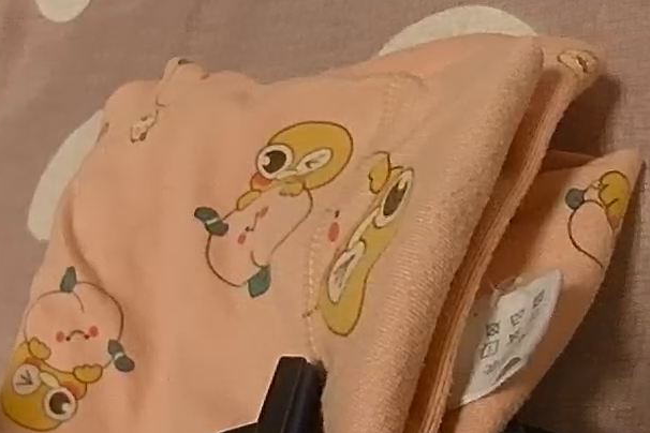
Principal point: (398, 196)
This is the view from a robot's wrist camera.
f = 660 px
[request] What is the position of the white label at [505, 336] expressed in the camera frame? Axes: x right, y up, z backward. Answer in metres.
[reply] [0.017, -0.020, -0.104]
